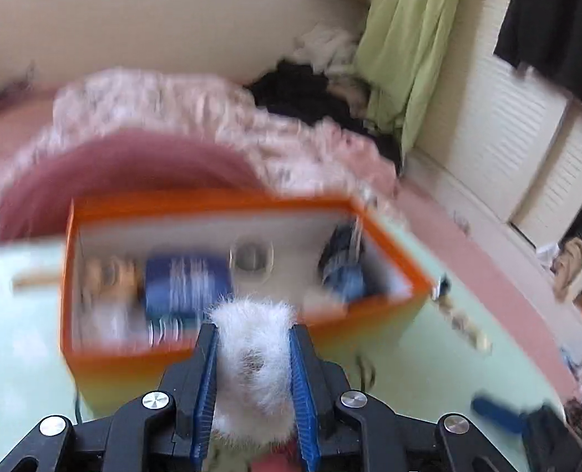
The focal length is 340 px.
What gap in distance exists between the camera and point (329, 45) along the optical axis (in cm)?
125.8

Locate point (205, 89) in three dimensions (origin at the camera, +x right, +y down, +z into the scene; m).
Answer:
(-0.211, -0.381, 0.807)

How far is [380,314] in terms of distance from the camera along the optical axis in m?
0.210

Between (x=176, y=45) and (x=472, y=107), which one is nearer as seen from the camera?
(x=472, y=107)

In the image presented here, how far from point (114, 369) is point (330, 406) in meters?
0.114

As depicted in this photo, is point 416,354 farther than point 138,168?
No

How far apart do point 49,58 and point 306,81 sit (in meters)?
0.983

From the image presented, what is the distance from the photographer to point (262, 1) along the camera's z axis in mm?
1134

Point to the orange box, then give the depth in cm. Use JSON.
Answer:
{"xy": [120, 365], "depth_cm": 13.6}

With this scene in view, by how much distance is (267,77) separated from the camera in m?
1.179

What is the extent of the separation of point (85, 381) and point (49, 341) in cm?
8.3

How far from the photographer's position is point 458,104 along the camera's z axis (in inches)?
39.85

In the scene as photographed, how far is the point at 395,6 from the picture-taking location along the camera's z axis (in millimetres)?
974

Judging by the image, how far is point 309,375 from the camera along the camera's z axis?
0.279 feet

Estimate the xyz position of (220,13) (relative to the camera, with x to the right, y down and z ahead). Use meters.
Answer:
(-0.245, -0.869, 1.106)

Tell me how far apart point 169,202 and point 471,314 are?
12.41 inches

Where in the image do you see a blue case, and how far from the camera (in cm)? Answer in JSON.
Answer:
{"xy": [186, 285], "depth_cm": 23.2}

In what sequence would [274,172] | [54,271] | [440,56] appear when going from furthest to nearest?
1. [440,56]
2. [274,172]
3. [54,271]

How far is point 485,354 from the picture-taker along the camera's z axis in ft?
0.921
